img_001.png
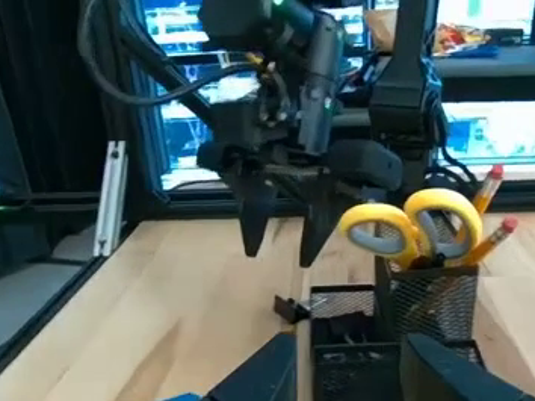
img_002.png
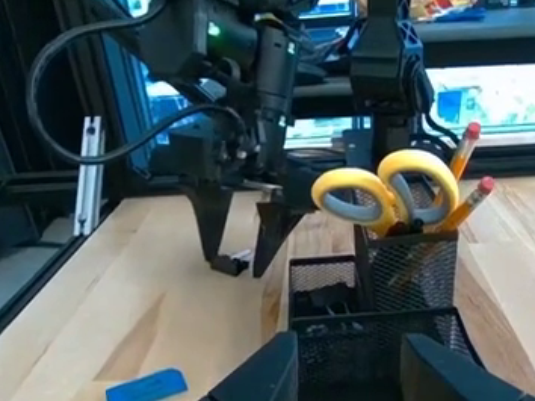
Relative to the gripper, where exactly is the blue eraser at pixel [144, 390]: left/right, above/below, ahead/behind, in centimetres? left: 11.9, down: 13.4 and forward: 17.9
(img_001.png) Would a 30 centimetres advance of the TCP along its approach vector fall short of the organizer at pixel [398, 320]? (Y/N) N
